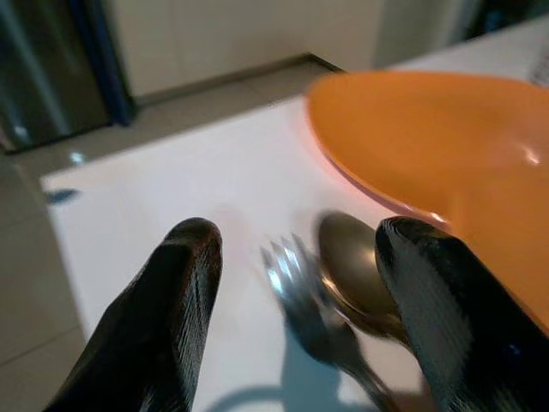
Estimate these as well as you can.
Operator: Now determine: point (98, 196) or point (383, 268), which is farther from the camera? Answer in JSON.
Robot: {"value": "point (98, 196)"}
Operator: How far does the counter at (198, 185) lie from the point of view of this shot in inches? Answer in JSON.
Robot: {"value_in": 9.4}
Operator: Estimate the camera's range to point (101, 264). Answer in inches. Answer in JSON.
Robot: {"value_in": 7.7}
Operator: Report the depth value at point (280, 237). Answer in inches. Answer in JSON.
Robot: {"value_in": 8.1}
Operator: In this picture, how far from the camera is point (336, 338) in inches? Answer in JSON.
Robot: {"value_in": 6.3}
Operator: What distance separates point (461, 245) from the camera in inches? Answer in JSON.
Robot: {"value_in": 3.0}
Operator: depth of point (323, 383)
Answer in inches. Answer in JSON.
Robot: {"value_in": 5.8}
